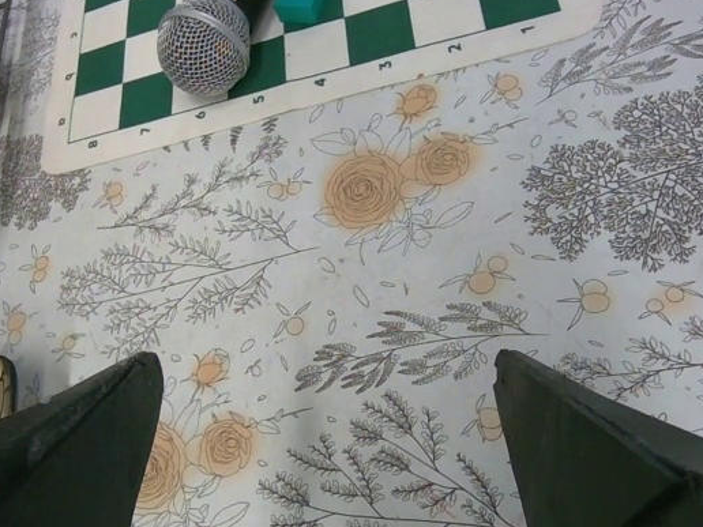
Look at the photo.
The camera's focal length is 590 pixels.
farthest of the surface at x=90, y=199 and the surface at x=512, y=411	the surface at x=90, y=199
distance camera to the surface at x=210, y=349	29.0 centimeters
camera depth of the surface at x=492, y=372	25.0 centimeters
